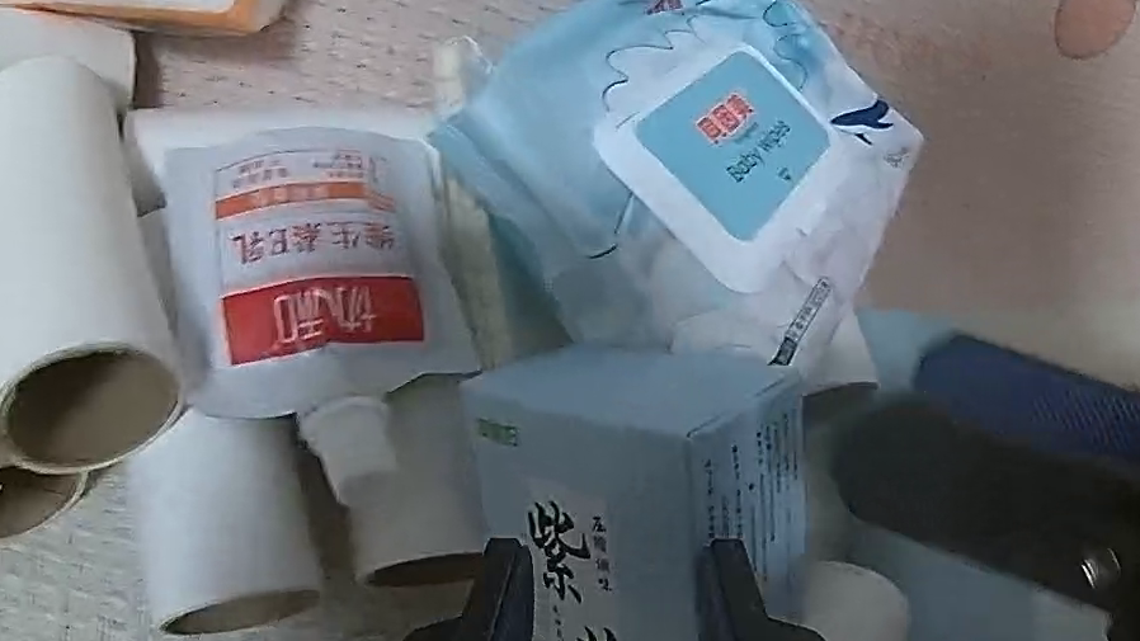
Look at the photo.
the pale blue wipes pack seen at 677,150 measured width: 118 mm.
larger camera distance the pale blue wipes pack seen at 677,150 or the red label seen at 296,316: The pale blue wipes pack.
